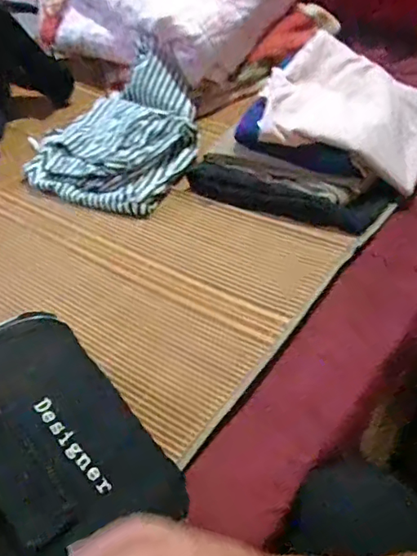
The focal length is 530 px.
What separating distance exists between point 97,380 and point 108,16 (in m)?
0.809

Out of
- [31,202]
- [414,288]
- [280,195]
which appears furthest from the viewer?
[31,202]

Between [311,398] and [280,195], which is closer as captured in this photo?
[311,398]

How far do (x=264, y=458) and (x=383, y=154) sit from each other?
1.403 feet

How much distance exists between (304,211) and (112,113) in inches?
15.41

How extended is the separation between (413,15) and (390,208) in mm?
517

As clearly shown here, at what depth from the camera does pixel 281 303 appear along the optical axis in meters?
0.616

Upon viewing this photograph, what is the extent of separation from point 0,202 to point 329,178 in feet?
1.657

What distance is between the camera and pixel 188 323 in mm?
626

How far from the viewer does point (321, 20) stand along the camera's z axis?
986 millimetres

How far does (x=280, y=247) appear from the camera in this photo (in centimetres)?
68.5

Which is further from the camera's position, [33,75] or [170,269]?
[33,75]

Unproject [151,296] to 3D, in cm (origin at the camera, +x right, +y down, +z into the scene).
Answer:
(-7.2, 2.4, 66.6)

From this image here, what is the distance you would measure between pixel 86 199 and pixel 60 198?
4.7cm

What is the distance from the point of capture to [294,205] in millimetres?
721

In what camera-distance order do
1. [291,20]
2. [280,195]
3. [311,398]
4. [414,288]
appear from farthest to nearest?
1. [291,20]
2. [280,195]
3. [414,288]
4. [311,398]

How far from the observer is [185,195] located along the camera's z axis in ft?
2.592

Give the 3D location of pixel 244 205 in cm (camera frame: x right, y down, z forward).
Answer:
(5.1, -10.3, 76.0)

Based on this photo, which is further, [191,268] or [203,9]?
[203,9]

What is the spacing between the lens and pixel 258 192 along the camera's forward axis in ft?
2.440

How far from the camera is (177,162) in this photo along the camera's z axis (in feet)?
2.713

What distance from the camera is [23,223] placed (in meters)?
0.800

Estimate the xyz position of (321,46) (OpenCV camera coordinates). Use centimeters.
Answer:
(16.6, -33.7, 79.1)
